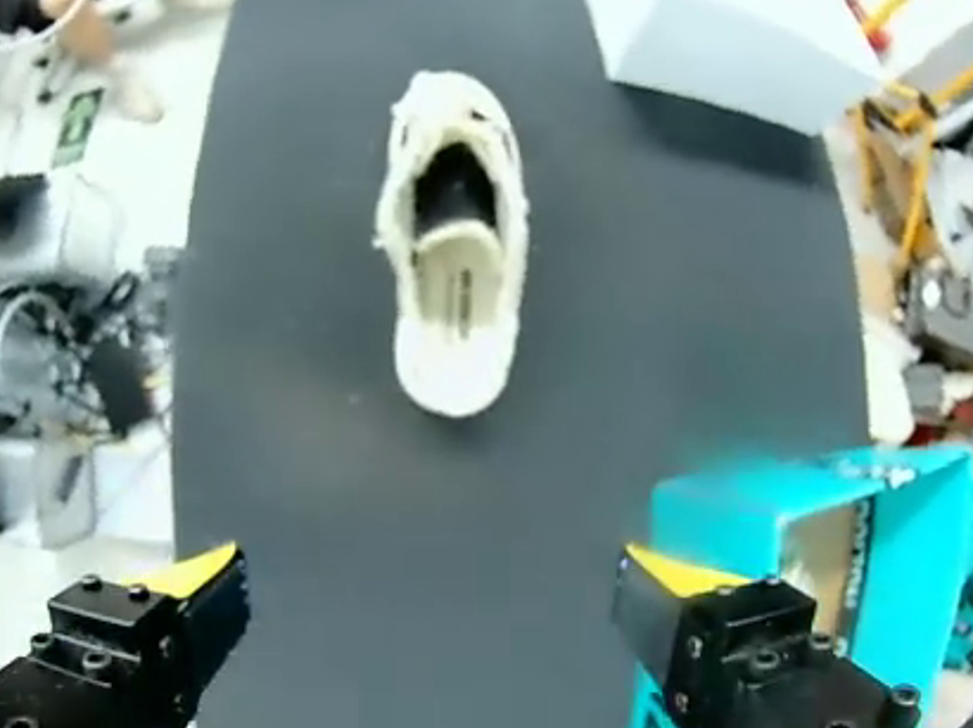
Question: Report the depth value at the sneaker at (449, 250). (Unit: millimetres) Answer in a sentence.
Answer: The sneaker at (449, 250) sits 316 mm from the camera.

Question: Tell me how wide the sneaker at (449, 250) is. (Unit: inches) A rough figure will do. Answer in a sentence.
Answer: The sneaker at (449, 250) has a width of 4 in.

